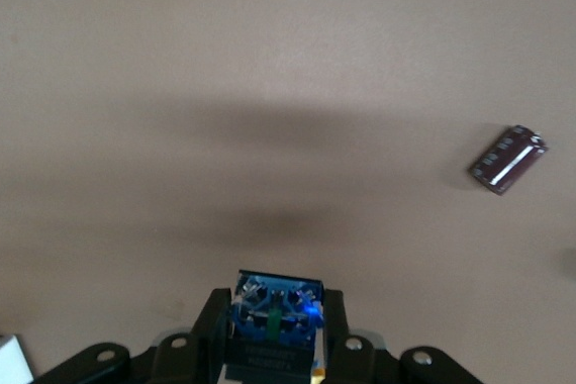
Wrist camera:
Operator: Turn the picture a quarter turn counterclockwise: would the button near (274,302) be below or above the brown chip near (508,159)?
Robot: below
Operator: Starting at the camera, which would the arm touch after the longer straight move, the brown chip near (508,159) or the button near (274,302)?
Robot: the brown chip
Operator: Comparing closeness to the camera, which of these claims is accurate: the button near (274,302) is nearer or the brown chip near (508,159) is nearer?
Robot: the button is nearer
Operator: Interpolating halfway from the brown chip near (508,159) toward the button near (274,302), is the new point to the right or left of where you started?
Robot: left
